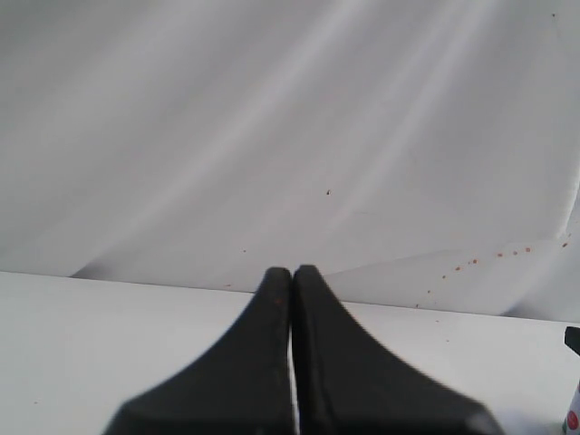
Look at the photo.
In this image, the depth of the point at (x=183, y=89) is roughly 24 inches.
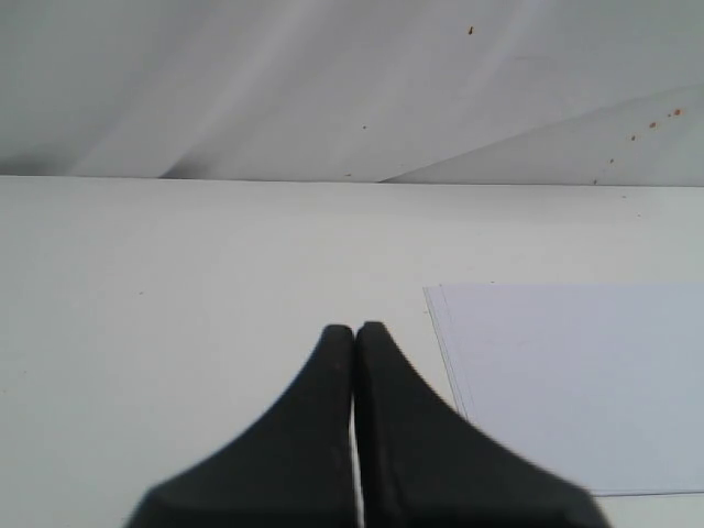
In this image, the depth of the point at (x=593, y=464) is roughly 13 inches.
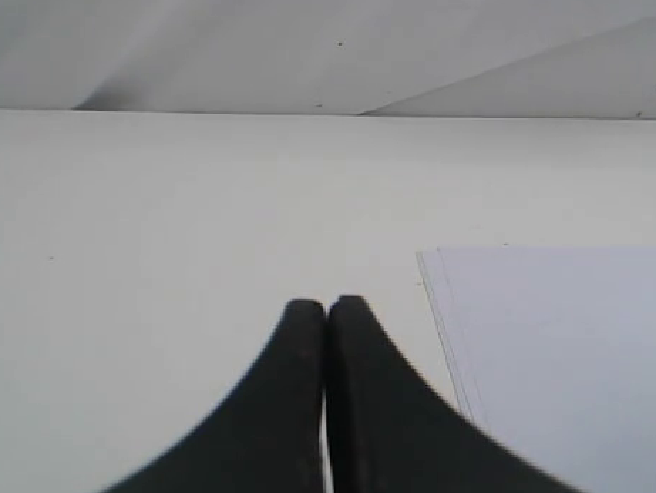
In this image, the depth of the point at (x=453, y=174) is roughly 24 inches.
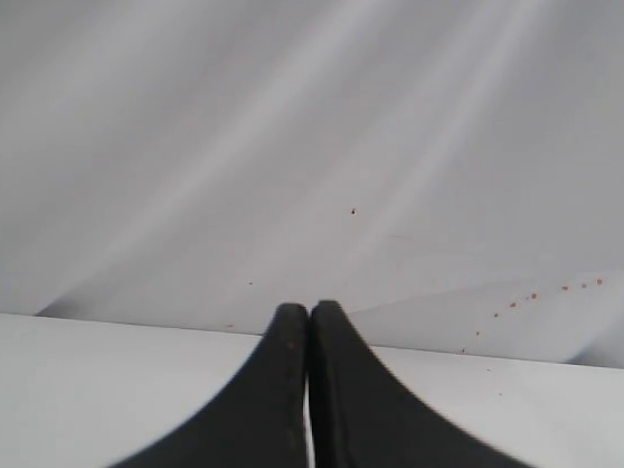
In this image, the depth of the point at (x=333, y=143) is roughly 25 inches.
